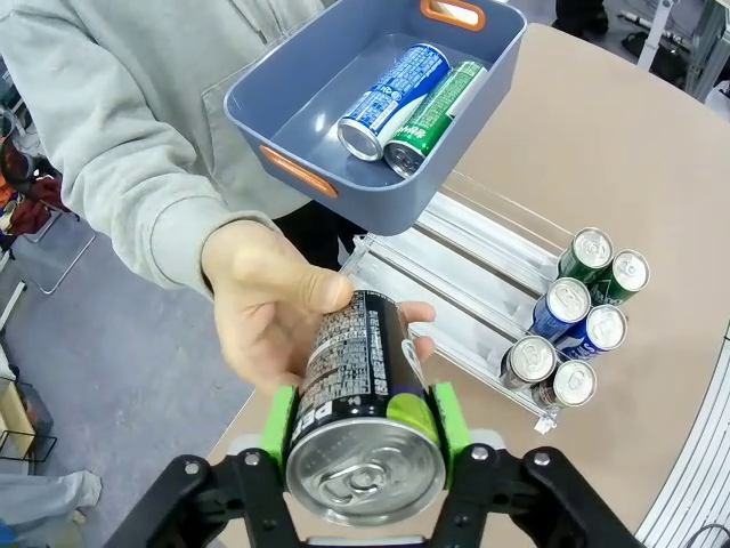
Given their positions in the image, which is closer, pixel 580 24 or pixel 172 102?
pixel 172 102

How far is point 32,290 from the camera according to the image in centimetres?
190.2

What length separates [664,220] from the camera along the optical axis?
55.9cm

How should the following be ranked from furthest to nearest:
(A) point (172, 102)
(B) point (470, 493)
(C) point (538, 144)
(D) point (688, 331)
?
(C) point (538, 144) → (D) point (688, 331) → (A) point (172, 102) → (B) point (470, 493)

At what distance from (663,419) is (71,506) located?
2.071m

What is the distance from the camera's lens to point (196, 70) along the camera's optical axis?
399mm

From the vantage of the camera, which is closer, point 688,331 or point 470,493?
point 470,493

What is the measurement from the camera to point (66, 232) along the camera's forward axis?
2000mm

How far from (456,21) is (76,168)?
418mm

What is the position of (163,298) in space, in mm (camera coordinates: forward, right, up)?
(1703, -923, -96)

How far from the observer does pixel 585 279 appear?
451mm

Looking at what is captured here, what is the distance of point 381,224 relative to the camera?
1.070 feet

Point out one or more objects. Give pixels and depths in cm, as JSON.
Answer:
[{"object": "blue bin", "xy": [285, 125], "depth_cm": 39.6}, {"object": "black can", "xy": [354, 376], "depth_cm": 12.8}]

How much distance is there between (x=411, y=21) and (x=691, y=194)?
0.573m

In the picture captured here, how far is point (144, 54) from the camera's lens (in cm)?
34.9

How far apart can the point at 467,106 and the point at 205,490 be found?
0.319 meters

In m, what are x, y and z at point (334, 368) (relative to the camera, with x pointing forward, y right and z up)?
(0.137, -0.011, -0.031)

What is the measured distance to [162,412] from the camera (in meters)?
1.511
